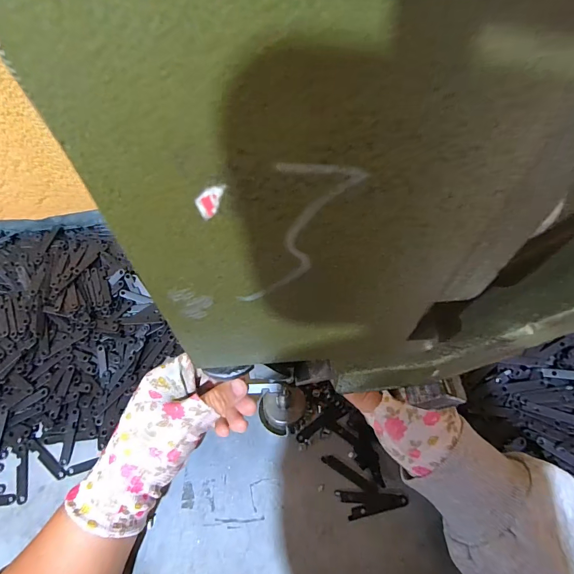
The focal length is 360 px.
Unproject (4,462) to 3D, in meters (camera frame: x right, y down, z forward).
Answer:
(-0.264, 0.164, 0.323)

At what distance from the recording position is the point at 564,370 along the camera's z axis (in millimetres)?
356

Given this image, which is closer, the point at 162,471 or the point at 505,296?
the point at 505,296

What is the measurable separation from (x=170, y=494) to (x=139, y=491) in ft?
0.24

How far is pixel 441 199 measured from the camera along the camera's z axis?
7.4 centimetres

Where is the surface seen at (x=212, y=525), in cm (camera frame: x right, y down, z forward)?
(-6.4, 20.6, 30.3)

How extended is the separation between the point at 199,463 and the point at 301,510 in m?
0.10

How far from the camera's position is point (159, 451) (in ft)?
0.83

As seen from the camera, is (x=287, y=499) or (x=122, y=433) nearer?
(x=122, y=433)

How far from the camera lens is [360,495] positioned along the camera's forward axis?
315 millimetres

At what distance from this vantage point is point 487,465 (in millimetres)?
254

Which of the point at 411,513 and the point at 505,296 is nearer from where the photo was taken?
the point at 505,296

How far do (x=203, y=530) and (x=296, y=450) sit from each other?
10.3cm

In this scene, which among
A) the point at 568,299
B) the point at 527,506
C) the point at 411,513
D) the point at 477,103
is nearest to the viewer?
the point at 477,103

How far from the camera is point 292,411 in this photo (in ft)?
1.13

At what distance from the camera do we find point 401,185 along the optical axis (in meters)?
0.07

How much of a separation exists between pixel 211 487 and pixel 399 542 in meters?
0.17

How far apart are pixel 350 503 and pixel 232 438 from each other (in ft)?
0.39

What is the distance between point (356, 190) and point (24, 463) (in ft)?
1.33

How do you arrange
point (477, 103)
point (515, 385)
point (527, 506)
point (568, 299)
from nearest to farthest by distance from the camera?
point (477, 103) < point (568, 299) < point (527, 506) < point (515, 385)

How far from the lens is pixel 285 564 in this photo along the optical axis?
0.29 meters

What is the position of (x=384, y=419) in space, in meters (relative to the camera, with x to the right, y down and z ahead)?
(0.070, 0.096, 0.262)

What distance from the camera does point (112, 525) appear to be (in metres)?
0.24
